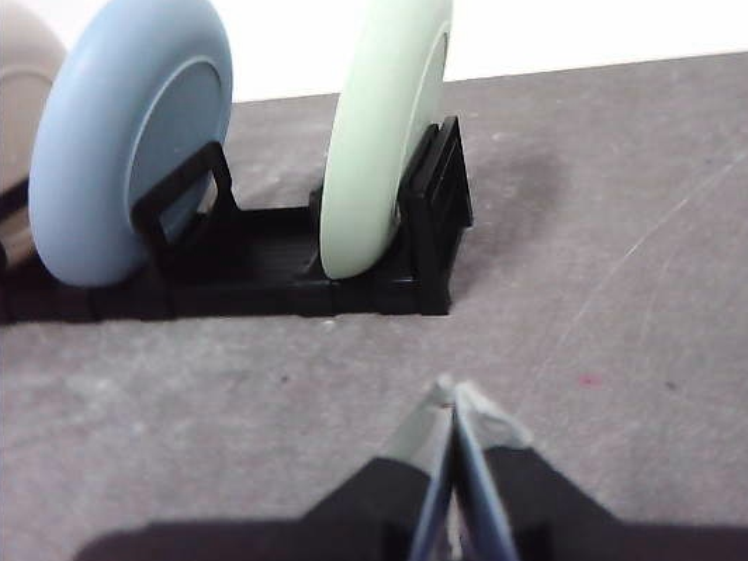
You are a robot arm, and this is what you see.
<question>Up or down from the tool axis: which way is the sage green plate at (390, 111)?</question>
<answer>It's up.</answer>
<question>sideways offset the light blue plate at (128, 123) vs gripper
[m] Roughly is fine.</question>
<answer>It's 0.17 m to the left.</answer>
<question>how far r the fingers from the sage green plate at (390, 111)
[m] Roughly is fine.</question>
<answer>Estimated at 0.19 m.</answer>
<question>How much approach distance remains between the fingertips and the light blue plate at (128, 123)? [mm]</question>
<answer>Around 223 mm to go.</answer>
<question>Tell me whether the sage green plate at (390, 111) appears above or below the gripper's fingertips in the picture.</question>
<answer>In the picture, the sage green plate at (390, 111) is above the gripper's fingertips.</answer>
